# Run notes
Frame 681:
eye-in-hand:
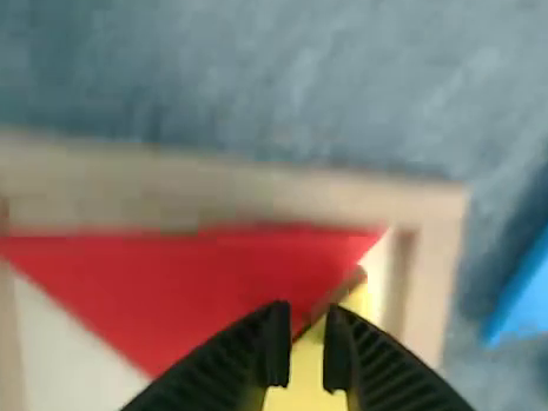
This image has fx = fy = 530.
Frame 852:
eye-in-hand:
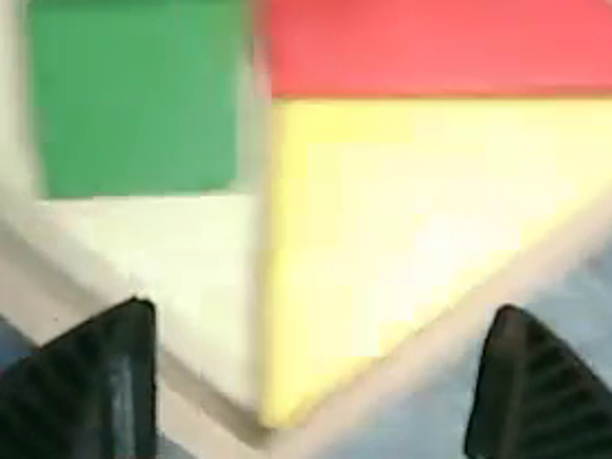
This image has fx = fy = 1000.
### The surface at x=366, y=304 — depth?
185 millimeters

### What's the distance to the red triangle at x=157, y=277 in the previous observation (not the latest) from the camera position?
122 millimeters

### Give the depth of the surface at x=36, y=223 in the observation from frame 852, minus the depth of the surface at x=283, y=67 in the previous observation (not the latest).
69 millimeters

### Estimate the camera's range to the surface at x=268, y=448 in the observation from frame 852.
200 millimeters

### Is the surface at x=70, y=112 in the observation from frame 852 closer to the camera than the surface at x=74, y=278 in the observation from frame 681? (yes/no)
no

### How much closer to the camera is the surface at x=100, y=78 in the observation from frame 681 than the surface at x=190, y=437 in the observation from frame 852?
81 millimeters

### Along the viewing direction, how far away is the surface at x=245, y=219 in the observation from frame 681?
116 millimeters

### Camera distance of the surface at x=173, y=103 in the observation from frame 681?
116 millimeters

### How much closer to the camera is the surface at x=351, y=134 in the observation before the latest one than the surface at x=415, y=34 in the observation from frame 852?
48 millimeters

